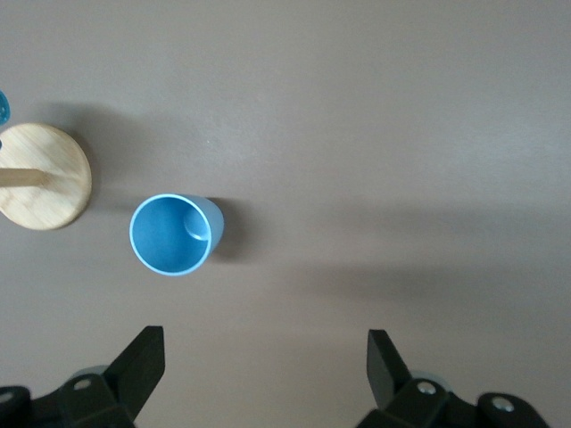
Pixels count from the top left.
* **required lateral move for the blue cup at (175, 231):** left
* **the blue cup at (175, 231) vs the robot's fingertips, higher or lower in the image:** higher
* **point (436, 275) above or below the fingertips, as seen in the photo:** above
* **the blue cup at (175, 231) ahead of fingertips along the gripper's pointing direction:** 24.4cm
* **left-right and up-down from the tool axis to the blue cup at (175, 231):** 12.3cm to the left, then 2.5cm up
